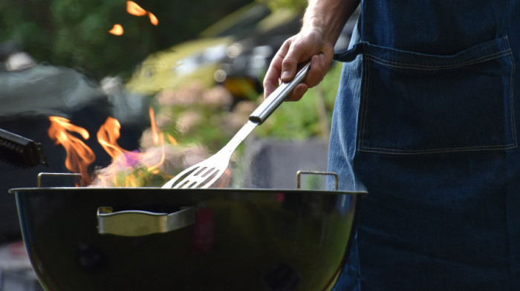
Query: The stainless steel handle at (142,221) further away than the metal spatula at (223,155)? Yes or no?
Result: No.
Query: At what distance from the camera does the apron pocket appear in m?
Result: 1.64
Query: What distance separates pixel (478,179) from the camera in m?
Result: 1.63
Query: what is distance of pixel (212,211) to the camera
Give it in m.
Result: 1.32
